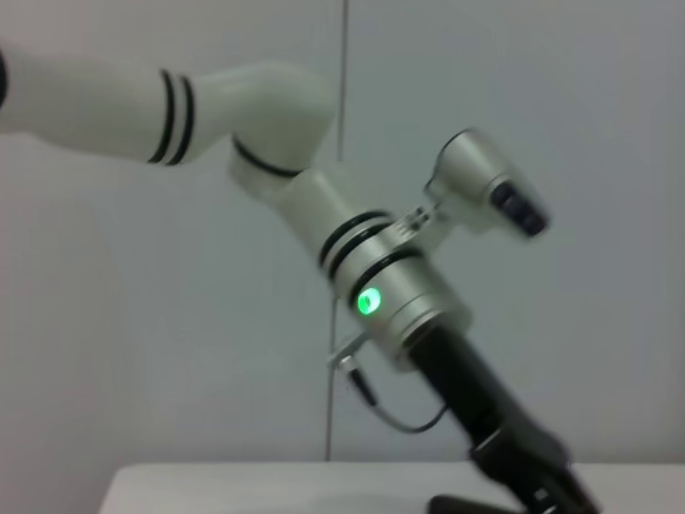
distance the spot at pixel (152,230) and the spot at pixel (638,7)
In centimetres, please.
Answer: 48.2cm.
The spot at pixel (106,58) vs the spot at pixel (137,123), which is nearer the lens?
Answer: The spot at pixel (137,123).
The spot at pixel (257,291) and the spot at pixel (280,358): distance in centimetres?
Answer: 6.5cm.
What's the distance to the spot at pixel (257,291) from the camera position in centimetres?
Answer: 74.0cm.
From the camera, how far is the spot at pixel (280,358) in centimetres?
Answer: 74.9cm.
I need the actual distance from the spot at pixel (556,105) to the spot at pixel (106,58), not the on-screen one. In centimetres, please.
Answer: 39.6cm.
